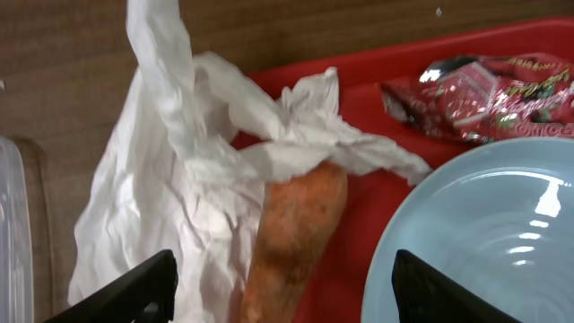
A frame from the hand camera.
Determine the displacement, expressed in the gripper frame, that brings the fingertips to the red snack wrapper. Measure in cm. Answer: right: 10.8 centimetres, then up: 3.3 centimetres, then forward: 8.7 centimetres
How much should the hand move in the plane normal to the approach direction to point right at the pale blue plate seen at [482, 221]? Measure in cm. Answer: right: 10.6 centimetres, then down: 2.5 centimetres
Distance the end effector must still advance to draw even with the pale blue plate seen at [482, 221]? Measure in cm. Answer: about 5.5 centimetres
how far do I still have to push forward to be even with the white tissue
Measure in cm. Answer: about 4.9 centimetres
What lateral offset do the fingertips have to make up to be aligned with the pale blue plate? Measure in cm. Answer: right: 10.6 centimetres
